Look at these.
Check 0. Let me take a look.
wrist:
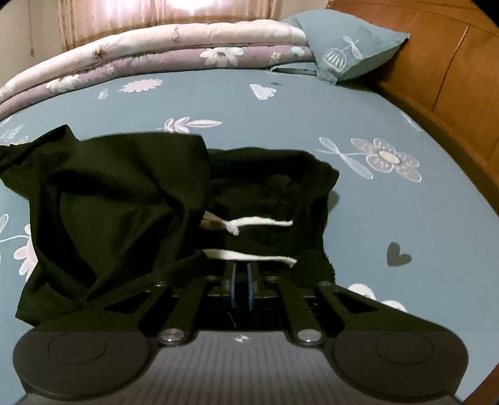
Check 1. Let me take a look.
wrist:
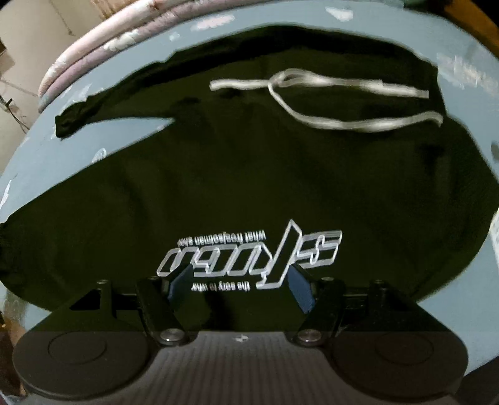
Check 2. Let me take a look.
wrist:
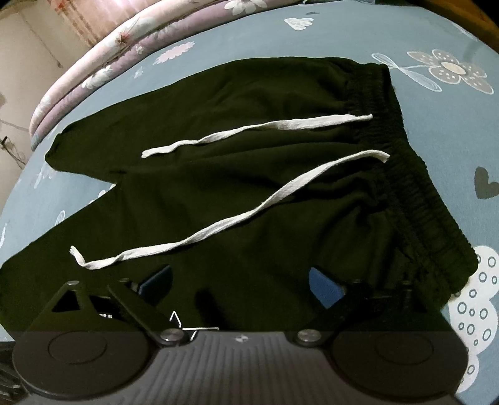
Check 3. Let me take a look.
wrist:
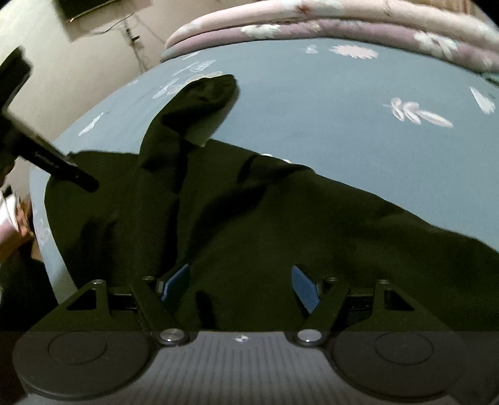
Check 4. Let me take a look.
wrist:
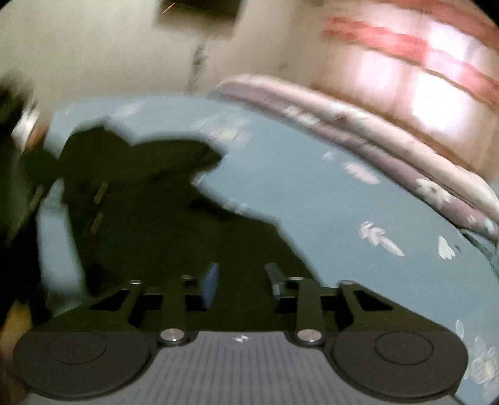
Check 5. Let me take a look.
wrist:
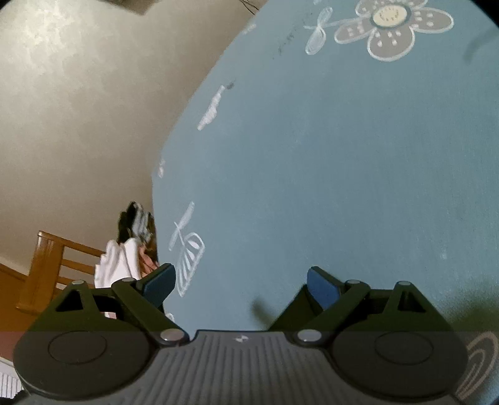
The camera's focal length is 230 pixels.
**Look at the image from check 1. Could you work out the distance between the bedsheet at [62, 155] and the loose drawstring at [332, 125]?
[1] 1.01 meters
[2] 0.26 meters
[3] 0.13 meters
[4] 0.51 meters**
[4]

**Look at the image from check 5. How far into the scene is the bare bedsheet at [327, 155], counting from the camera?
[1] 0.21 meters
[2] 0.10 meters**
[1]

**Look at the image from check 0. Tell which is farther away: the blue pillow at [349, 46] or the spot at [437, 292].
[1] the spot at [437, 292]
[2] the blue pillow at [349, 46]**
[2]

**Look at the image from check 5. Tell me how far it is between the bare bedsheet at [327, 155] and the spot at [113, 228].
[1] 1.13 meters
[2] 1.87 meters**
[2]

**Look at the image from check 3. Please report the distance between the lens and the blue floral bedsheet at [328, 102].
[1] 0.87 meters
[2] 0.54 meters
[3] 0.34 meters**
[3]

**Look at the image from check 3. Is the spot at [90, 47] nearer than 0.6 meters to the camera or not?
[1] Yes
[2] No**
[2]

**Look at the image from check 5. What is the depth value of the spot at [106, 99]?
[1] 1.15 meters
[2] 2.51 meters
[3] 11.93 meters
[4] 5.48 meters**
[1]

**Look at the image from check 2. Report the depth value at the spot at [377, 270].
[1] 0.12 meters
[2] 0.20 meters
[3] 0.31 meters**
[1]

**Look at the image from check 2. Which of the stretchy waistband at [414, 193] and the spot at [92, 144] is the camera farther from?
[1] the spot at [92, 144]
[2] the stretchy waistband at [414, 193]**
[1]

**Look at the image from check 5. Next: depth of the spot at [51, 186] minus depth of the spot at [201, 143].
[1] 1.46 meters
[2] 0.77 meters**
[2]

